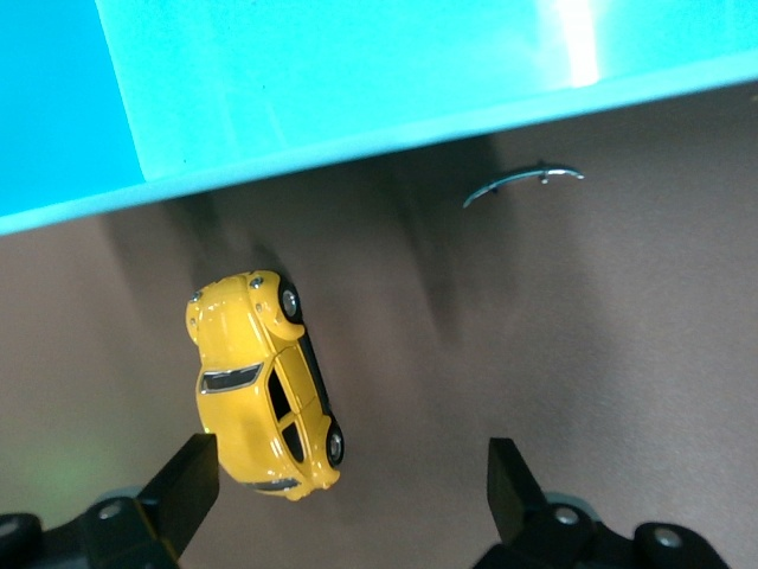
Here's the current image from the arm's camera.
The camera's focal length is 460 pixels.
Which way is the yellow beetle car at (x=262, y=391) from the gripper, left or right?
left

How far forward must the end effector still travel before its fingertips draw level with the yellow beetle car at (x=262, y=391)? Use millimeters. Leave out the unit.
19

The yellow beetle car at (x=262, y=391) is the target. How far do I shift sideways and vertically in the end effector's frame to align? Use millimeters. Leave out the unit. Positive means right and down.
[-37, -20]

